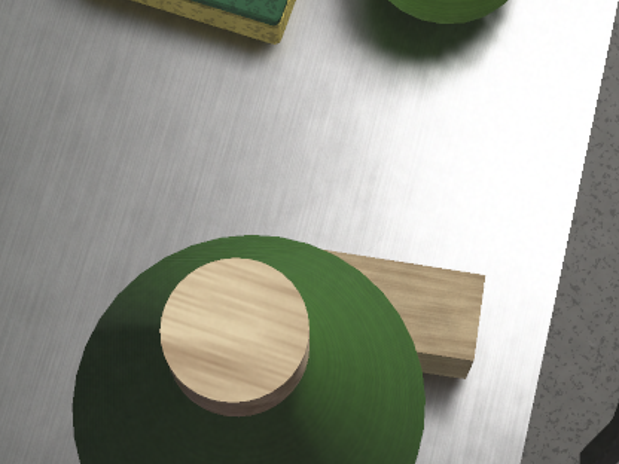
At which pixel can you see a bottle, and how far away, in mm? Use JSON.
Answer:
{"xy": [250, 409], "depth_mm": 321}

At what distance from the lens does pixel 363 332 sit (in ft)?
1.21

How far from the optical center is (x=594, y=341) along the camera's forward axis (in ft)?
2.08

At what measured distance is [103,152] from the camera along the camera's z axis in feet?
2.16

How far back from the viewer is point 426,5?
63.4 cm

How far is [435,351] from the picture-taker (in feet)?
1.96

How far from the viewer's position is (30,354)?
633mm

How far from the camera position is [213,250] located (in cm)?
39.0

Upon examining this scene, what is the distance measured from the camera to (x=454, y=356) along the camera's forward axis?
1.956ft
